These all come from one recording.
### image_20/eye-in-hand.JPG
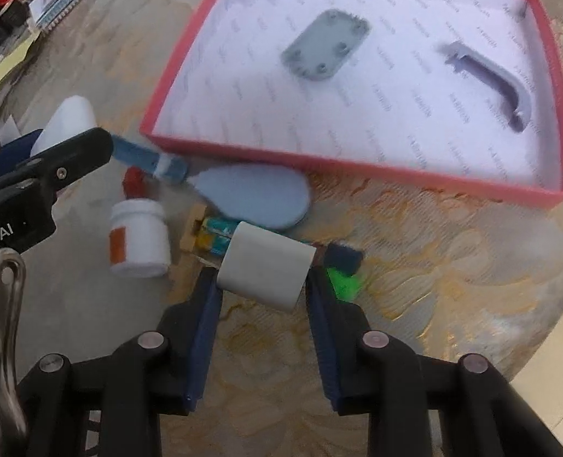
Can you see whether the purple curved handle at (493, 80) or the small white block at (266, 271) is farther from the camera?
the purple curved handle
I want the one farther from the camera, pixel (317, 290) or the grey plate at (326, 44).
the grey plate at (326, 44)
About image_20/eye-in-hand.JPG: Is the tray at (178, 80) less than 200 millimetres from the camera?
no
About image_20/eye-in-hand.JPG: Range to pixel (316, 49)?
219 millimetres
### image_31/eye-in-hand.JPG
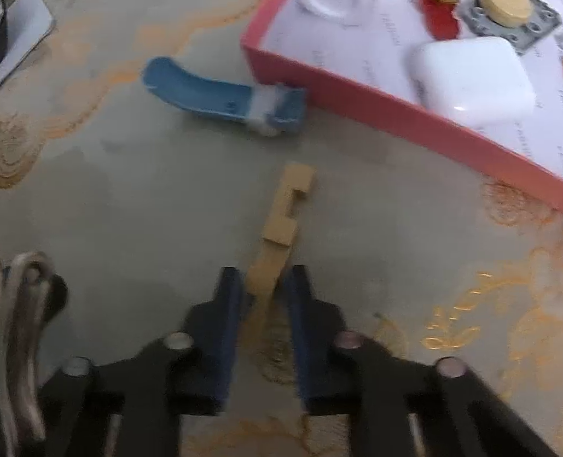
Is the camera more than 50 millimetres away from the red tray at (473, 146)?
yes
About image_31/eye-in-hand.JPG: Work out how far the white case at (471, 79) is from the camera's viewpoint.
112 millimetres
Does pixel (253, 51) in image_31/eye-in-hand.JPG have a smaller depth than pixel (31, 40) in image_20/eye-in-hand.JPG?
yes
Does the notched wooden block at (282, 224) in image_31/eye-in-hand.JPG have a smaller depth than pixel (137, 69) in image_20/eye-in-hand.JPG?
yes
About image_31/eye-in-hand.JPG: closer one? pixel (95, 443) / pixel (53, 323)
pixel (95, 443)
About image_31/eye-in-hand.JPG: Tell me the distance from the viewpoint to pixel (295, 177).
132 millimetres
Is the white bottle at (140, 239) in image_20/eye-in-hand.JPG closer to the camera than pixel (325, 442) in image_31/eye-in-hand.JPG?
no
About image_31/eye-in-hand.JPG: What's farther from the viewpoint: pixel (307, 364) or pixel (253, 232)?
pixel (253, 232)
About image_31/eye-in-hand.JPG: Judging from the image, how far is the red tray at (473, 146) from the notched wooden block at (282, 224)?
79 millimetres
